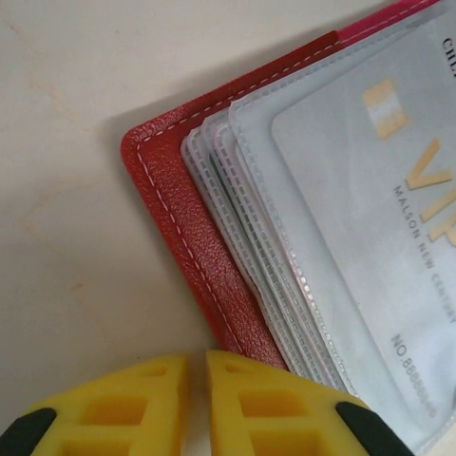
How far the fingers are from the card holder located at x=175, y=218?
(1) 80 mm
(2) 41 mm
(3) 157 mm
2
